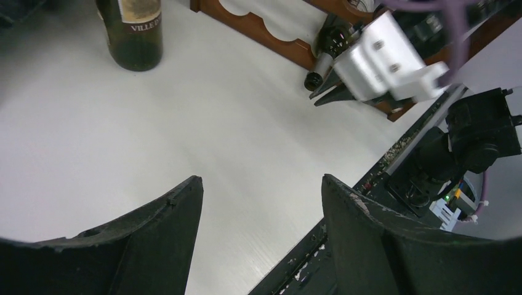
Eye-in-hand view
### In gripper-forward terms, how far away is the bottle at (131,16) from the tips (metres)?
0.236 m from the fingertips.

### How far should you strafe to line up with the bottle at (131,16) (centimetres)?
15.3 cm left, approximately.

